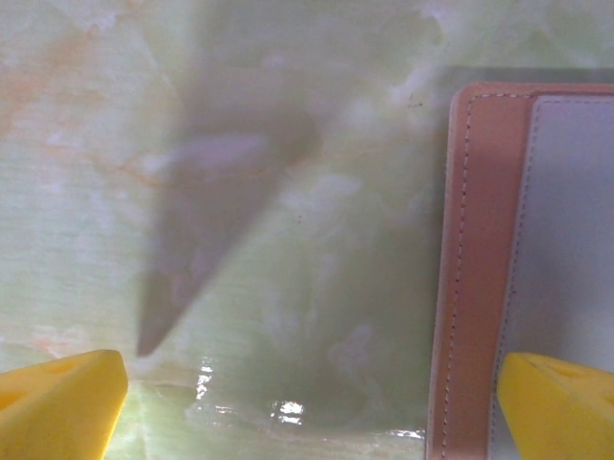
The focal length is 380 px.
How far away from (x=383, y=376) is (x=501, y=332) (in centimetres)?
3.2

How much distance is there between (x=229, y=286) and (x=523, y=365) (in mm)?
70

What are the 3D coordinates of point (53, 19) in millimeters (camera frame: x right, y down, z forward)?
(-61, -51, 90)

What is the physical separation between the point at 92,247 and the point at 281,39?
0.229 feet

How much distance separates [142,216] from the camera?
3.71 inches

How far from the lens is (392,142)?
3.61 inches

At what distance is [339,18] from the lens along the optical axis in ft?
0.292

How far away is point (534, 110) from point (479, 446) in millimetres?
86

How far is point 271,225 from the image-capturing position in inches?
3.70

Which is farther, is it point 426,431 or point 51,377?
point 426,431

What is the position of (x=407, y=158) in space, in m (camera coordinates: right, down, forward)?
(0.024, -0.017, 0.092)

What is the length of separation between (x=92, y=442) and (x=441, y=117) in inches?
4.27

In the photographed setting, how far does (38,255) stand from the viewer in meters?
0.096

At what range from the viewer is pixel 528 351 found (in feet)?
0.313

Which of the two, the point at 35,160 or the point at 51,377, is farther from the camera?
the point at 35,160

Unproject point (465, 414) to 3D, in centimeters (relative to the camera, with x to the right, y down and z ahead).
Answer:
(4.1, 4.8, 9.8)

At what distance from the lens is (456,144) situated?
0.089 m

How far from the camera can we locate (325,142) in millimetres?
92

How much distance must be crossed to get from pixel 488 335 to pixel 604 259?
1.33 inches

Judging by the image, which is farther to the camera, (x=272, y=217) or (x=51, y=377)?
(x=272, y=217)

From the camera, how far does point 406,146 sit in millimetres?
92
